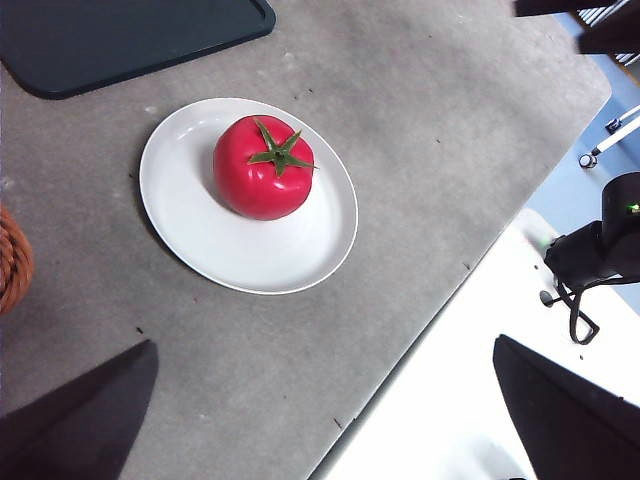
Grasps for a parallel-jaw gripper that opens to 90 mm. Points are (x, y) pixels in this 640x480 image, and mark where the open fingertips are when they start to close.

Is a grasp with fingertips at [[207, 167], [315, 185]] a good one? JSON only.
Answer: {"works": true}

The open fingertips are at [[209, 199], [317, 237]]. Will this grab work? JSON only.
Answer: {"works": false, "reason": "slips"}

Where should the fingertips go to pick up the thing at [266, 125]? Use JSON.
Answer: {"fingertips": [[214, 137], [312, 196]]}

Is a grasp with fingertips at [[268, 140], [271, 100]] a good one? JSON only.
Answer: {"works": true}

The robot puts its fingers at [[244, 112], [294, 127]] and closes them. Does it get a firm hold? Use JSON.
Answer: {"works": false, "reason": "too_narrow"}

